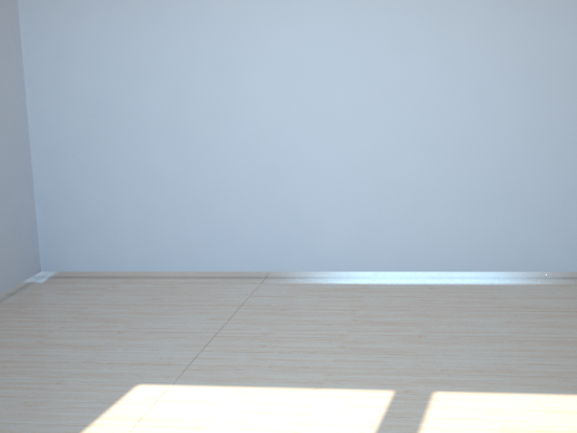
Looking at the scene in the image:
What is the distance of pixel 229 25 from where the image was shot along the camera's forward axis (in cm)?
610

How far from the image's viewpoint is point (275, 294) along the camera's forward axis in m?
5.98

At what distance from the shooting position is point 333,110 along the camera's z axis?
239 inches

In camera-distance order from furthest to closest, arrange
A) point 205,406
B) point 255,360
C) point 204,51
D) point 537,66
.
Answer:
1. point 204,51
2. point 537,66
3. point 255,360
4. point 205,406

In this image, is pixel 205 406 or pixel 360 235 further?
pixel 360 235

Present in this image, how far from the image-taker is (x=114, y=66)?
631 centimetres

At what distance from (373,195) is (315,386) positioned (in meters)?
1.95

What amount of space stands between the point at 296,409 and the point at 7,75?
3.28m

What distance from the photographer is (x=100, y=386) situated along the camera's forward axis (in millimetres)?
4607

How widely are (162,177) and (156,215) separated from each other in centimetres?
26

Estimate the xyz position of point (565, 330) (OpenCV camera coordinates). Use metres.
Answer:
(1.44, 0.59, 4.99)

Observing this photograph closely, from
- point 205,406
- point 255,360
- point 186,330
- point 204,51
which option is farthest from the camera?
point 204,51

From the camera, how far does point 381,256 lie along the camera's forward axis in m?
6.19

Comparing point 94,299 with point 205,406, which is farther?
point 94,299

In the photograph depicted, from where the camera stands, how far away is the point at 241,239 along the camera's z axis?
20.9ft

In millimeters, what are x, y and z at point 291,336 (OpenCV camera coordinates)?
(19, 636, 5164)

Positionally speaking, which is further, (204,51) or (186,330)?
(204,51)

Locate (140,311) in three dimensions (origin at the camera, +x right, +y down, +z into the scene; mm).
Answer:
(-879, 562, 5782)

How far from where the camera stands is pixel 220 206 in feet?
20.8

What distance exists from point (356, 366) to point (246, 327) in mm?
899

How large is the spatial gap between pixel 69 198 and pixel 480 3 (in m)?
3.02

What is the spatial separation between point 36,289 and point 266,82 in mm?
2050

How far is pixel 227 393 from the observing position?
4.42 meters
